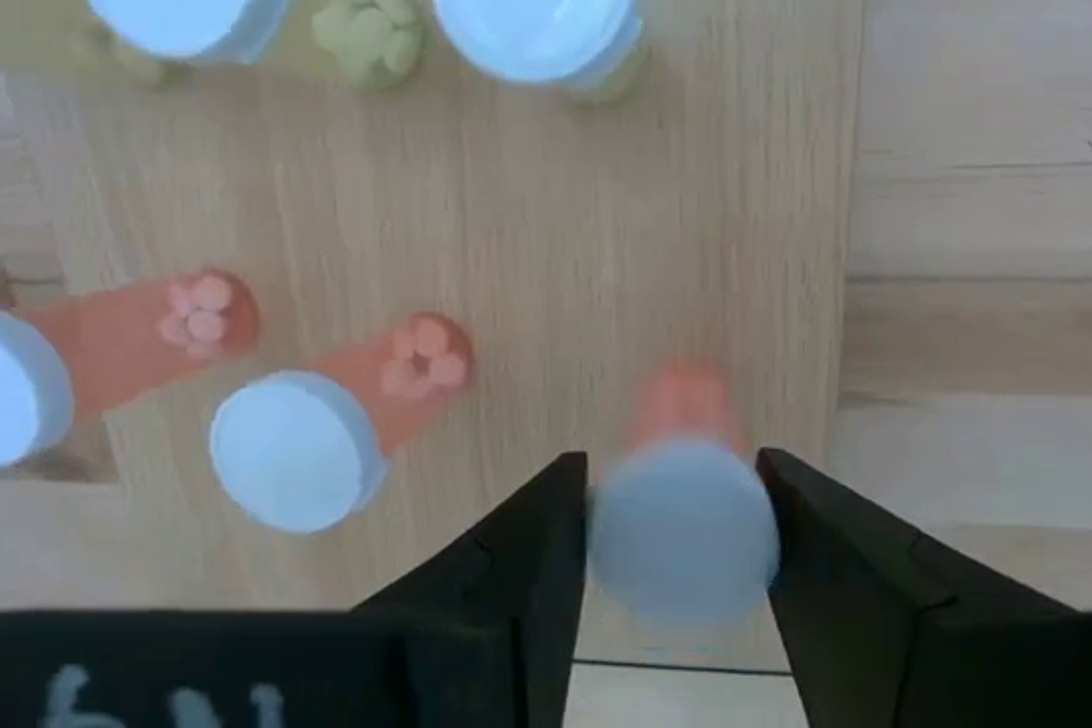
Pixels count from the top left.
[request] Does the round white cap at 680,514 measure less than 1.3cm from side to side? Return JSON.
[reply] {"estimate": false}
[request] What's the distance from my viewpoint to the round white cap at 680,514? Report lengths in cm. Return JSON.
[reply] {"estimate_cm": 9}
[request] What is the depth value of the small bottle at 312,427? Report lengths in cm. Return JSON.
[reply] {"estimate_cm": 10}
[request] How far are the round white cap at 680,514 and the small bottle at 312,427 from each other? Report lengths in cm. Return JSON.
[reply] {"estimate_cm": 6}
